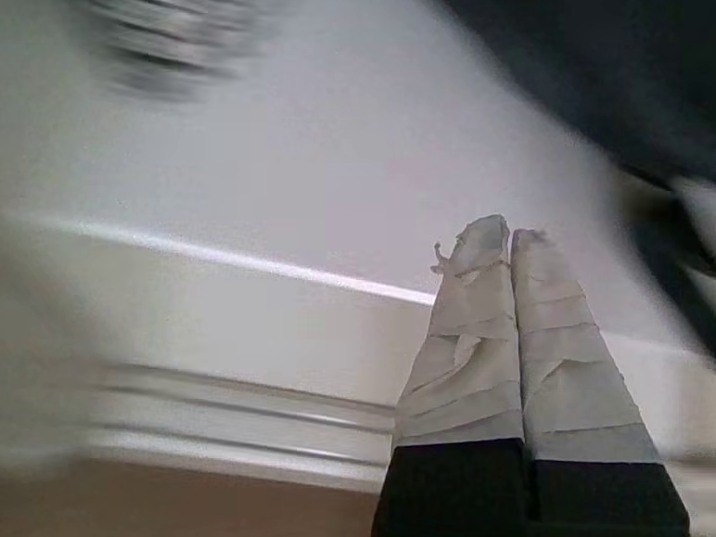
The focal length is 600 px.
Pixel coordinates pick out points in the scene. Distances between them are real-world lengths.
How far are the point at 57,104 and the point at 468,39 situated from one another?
23.8 cm

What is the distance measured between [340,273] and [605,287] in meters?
0.161

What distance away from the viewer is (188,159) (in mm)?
333

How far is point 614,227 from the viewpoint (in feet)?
1.194

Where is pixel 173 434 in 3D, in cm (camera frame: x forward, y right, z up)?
(66.0, -18.7, -17.3)

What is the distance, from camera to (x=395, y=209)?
1.137 ft

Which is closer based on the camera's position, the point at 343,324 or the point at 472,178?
the point at 472,178

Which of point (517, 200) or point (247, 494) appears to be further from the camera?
point (247, 494)

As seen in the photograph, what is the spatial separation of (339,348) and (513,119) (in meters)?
0.414

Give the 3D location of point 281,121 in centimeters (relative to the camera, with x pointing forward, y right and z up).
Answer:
(35.0, -4.2, 8.3)

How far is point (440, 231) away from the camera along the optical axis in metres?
0.346

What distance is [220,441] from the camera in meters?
0.670

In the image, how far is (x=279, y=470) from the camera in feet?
2.219

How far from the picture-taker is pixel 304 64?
365 mm

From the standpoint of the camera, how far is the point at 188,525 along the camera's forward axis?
737 millimetres

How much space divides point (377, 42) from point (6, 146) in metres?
0.208

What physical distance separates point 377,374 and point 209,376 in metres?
0.189

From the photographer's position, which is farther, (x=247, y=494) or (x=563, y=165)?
(x=247, y=494)

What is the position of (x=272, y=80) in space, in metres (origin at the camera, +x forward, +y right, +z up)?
(0.358, -0.048, 0.109)

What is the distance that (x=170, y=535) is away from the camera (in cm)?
73.2

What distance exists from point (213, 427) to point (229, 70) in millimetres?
431
